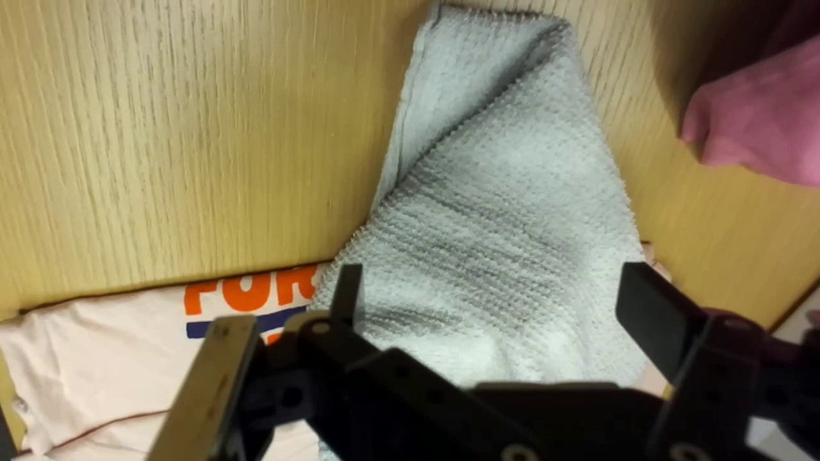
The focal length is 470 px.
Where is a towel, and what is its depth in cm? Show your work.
Location: (506, 205)
Endpoints: (386, 153), (644, 255)
Span in the image = sqrt((644 - 386)**2 + (255 - 153)**2) = 277 px
Actual span ~ 15.4 cm
Depth = focal length * actual span / span in the image = 470 * 15.4 / 277 = 26.1 cm
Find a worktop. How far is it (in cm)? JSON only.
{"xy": [161, 147], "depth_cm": 24.3}
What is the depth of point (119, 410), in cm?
32.2
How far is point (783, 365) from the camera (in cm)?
10.7
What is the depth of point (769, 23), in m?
0.24
